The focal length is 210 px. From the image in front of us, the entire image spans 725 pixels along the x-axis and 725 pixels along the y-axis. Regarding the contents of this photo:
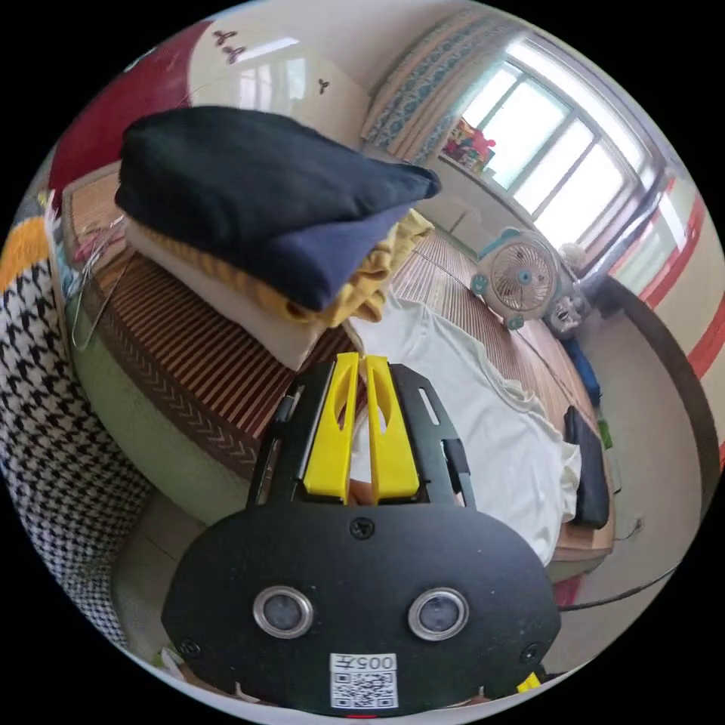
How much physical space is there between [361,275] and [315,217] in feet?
0.306

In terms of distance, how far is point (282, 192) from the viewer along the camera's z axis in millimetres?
96

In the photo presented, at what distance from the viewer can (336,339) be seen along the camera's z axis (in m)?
0.301

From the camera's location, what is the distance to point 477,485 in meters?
0.288

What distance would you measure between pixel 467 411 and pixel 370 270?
306 millimetres

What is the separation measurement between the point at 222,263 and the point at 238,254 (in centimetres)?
3.2

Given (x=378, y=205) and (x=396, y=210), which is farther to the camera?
(x=396, y=210)

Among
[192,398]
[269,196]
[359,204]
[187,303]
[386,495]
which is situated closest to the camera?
[386,495]

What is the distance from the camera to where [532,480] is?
1.116 ft

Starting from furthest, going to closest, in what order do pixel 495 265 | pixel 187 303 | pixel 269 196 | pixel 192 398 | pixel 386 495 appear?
1. pixel 495 265
2. pixel 187 303
3. pixel 192 398
4. pixel 269 196
5. pixel 386 495

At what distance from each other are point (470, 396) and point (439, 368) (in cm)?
8.8

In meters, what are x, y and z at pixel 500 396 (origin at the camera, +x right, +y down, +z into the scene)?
(0.318, 0.070, 0.437)

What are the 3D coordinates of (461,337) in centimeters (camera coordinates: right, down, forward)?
(23.1, -7.1, 47.3)

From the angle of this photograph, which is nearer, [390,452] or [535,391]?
[390,452]

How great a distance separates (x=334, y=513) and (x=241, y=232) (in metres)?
0.114

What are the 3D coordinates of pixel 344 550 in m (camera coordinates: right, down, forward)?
(-0.005, 0.046, 0.042)

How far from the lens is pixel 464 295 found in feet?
2.260

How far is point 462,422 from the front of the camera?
1.129ft

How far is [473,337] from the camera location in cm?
53.1

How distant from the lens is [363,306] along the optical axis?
23.5 centimetres

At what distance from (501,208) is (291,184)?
82.27 inches

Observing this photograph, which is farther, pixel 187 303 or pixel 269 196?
pixel 187 303

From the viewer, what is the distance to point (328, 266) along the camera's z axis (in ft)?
0.369
